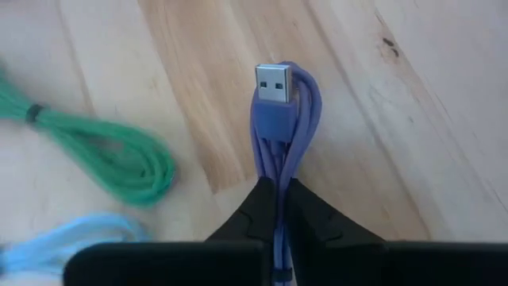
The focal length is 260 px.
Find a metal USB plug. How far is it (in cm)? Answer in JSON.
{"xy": [272, 74], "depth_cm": 9.5}
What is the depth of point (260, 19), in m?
0.126
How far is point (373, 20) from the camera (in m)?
0.116
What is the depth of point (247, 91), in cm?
12.3
